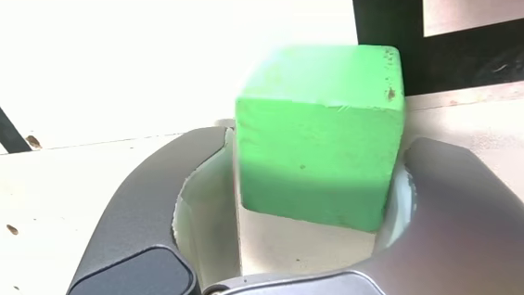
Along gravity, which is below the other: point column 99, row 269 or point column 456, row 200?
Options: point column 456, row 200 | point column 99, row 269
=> point column 456, row 200
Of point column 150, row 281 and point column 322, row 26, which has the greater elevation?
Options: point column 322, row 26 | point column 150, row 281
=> point column 150, row 281
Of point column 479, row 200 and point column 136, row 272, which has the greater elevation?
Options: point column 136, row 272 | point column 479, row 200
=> point column 136, row 272
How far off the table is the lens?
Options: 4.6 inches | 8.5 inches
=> 4.6 inches
